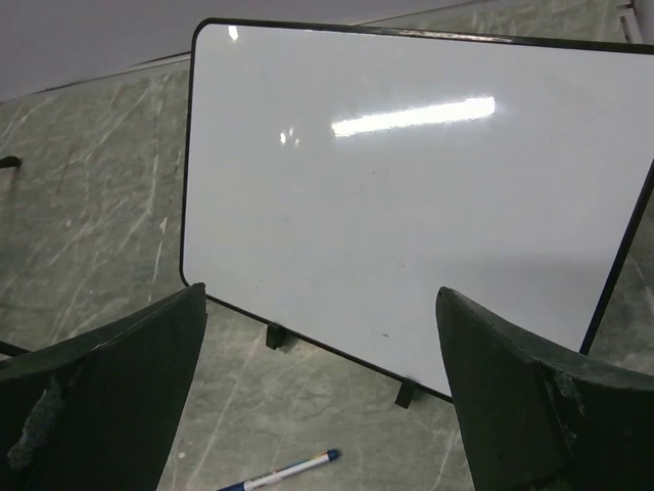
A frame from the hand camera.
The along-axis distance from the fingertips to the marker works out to 1.0 cm.
